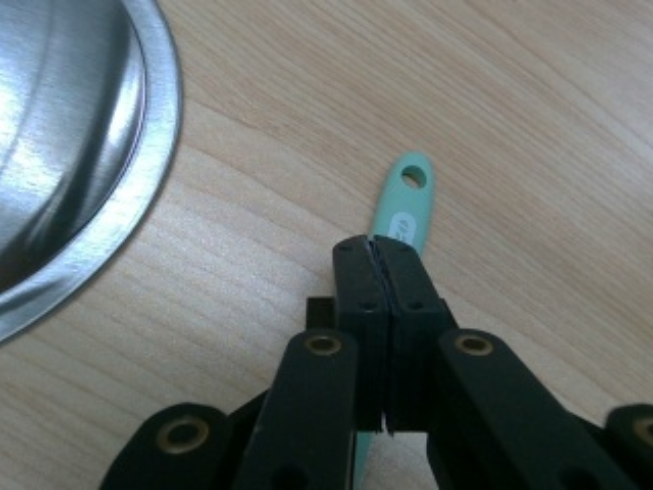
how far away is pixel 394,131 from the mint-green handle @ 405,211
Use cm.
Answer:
Measured point to point, the mint-green handle @ 405,211 and pixel 394,131 are 3.4cm apart.
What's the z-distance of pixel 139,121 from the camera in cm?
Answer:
From the look of it, pixel 139,121 is 12.2cm from the camera.
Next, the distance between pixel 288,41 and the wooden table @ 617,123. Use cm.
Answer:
Going straight from pixel 288,41 to the wooden table @ 617,123 covers 11.6cm.
